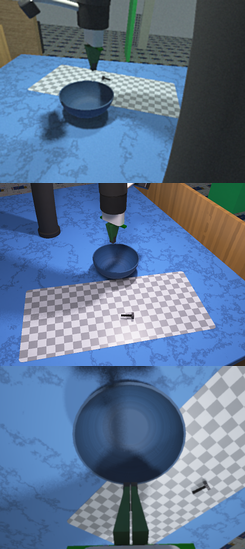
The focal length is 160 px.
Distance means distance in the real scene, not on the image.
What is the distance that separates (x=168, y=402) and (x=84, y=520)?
0.346 metres

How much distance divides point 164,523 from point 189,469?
0.580ft

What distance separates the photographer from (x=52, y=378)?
0.246m

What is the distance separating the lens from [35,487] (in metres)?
0.361

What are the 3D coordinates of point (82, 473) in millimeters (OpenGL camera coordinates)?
(-81, -33, -339)

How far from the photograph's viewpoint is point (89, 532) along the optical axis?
1.453ft

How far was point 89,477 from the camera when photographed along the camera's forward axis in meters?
0.343

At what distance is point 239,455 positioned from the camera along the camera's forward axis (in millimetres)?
305

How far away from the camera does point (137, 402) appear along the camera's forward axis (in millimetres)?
252

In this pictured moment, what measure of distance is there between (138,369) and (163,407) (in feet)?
0.218

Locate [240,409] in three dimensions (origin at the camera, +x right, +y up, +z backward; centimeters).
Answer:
(19.6, 8.0, -25.8)

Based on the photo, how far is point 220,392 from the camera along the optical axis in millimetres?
246

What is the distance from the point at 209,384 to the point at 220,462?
15.7 cm

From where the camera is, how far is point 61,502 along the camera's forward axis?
386mm

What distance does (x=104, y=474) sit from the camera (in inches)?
10.65

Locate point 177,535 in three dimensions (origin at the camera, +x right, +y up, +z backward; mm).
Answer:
(155, -220, -447)
